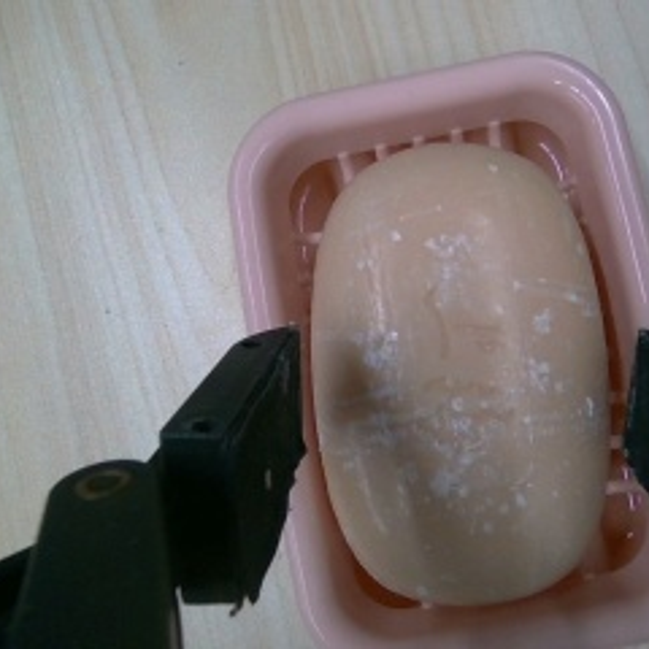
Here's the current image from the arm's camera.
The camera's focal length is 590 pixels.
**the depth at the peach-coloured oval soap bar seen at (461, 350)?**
103 mm

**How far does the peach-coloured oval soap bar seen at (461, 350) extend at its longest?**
87 mm

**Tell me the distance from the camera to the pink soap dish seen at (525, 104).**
121 mm

